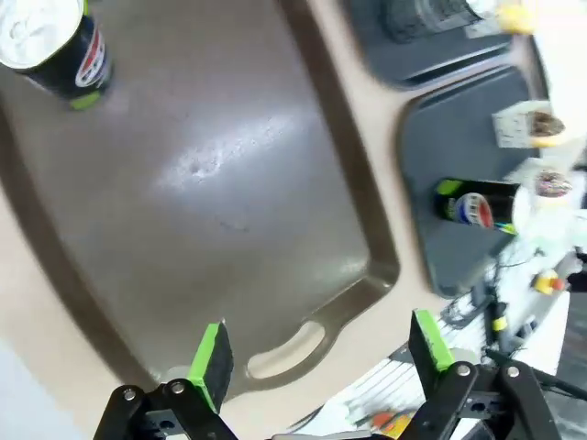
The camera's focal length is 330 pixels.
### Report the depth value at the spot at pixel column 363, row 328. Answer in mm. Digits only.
363

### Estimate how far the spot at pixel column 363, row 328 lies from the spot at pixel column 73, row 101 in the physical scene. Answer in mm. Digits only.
356

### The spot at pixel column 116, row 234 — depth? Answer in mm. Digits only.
239

